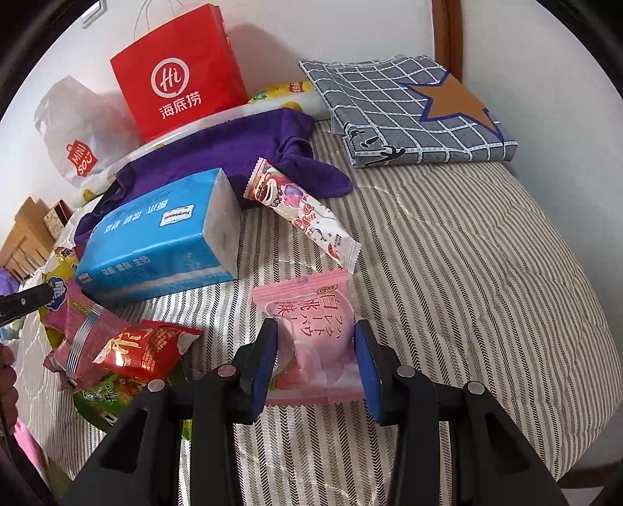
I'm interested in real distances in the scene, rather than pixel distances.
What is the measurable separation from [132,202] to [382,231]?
0.755 ft

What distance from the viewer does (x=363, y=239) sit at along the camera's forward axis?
0.185 m

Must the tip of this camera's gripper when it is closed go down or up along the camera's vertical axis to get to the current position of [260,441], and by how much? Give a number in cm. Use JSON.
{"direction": "down", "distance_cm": 6.4}

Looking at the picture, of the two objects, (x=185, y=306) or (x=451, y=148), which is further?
(x=451, y=148)

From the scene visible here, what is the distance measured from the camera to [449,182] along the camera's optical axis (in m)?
0.220

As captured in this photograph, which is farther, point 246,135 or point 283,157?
point 246,135

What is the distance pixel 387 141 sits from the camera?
0.220 meters

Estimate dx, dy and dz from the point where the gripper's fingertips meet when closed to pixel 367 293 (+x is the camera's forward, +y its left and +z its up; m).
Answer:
(0.027, -0.033, 0.018)

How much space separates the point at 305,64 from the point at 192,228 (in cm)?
36.1

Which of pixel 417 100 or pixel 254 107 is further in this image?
pixel 254 107

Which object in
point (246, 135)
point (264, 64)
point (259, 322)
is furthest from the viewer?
point (264, 64)

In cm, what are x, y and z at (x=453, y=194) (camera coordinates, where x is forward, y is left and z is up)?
(20.8, -13.9, 7.2)

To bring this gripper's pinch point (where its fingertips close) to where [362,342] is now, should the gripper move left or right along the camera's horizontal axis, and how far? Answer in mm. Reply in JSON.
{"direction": "right", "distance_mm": 18}

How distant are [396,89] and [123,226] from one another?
41.0cm

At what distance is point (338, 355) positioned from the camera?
108mm

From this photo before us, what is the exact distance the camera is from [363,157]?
22.1 centimetres

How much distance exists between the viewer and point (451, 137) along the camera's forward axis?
0.242 meters

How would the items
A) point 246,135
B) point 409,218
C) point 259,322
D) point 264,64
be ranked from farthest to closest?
point 264,64, point 246,135, point 409,218, point 259,322

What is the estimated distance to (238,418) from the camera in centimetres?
6.1

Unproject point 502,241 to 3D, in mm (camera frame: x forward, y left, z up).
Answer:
(168, -167, 21)

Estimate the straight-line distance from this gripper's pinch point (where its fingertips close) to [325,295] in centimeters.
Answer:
2.4

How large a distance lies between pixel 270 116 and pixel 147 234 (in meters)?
0.276

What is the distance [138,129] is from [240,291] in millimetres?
467

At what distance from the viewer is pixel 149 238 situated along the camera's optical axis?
13.4 centimetres

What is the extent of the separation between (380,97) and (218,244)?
316mm

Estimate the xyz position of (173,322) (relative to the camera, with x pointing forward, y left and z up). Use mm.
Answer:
(154, 108, -43)

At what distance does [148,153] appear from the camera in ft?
1.074
